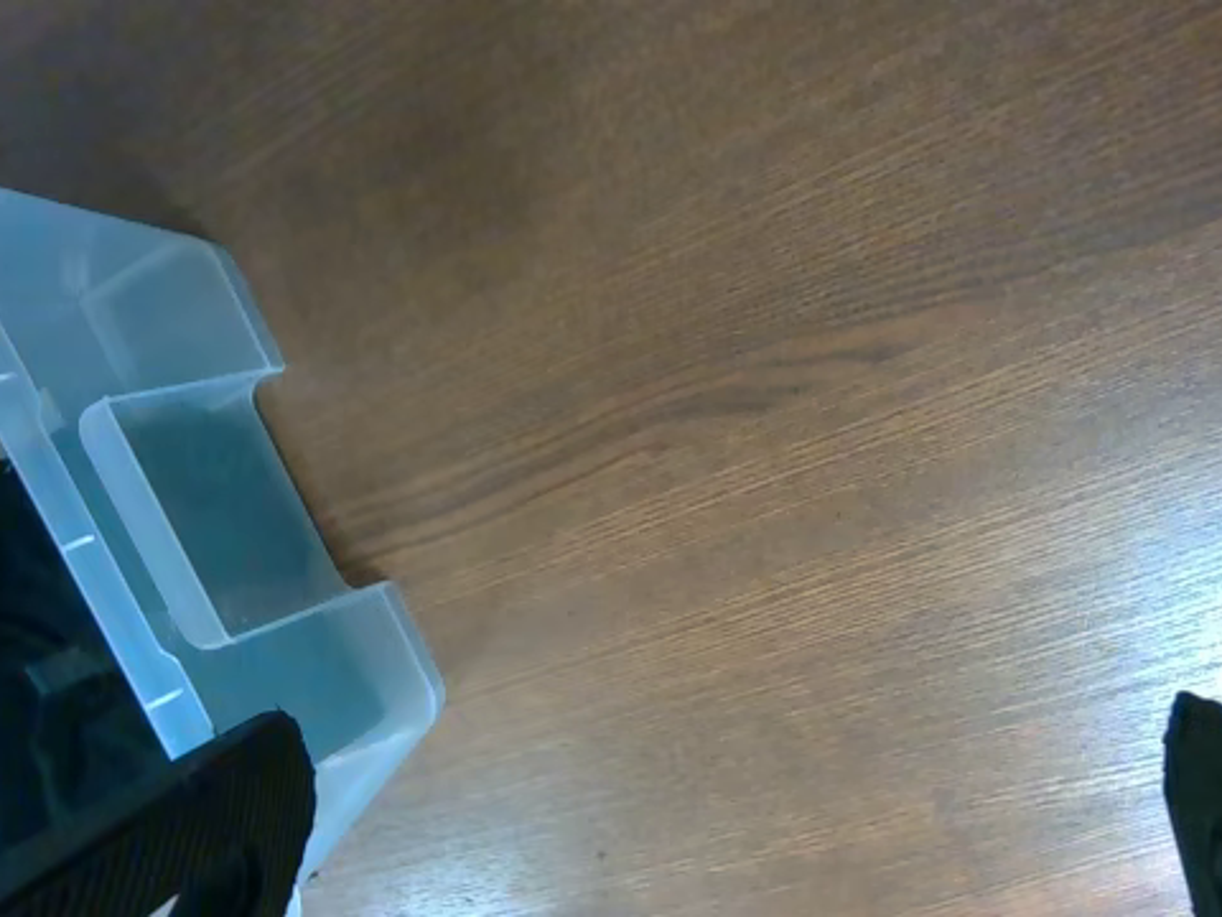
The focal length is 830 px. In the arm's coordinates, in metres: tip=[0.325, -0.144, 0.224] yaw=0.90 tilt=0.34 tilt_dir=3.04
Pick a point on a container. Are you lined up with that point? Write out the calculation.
Container: pixel (154, 342)
Where the gripper would land: (819, 461)
Gap right in the picture ≈ -0.294 m
Gap up in the picture ≈ 0.044 m
Picture right, in the arm's axes = (cos(yaw), sin(yaw)) = (cos(0.90), sin(0.90)) = (0.622, 0.783)
Picture up, in the arm's axes = (-sin(yaw), cos(yaw)) = (-0.783, 0.622)
Move = gap right × picture right + gap up × picture up = -0.294 × (0.622, 0.783) + 0.044 × (-0.783, 0.622) = (-0.217, -0.203) m
Goal = tip + move = (0.325, -0.144) + (-0.217, -0.203) = (0.108, -0.347) m
Length of the move = √((-0.217)² + (-0.203)²) = 0.297 m
Lined up (within 0.02 m)? 0.297 ≥ 0.02, so no
